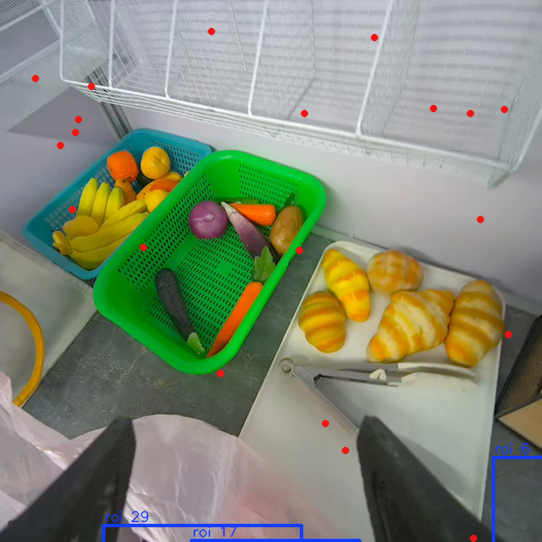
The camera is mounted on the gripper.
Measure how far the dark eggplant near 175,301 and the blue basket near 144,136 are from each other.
Just about 43.3 centimetres.

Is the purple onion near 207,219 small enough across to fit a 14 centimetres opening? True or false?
True.

